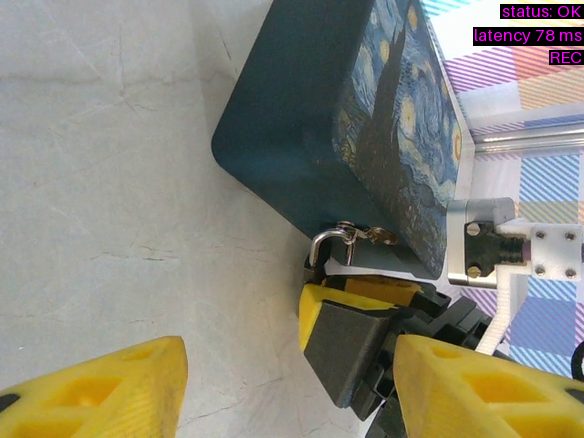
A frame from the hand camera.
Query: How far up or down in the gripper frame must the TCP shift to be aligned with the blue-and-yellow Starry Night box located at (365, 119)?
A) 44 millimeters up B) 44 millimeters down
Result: A
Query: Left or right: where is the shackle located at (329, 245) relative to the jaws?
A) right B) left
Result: A
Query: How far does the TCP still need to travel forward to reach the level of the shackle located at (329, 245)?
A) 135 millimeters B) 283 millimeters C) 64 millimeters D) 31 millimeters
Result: A
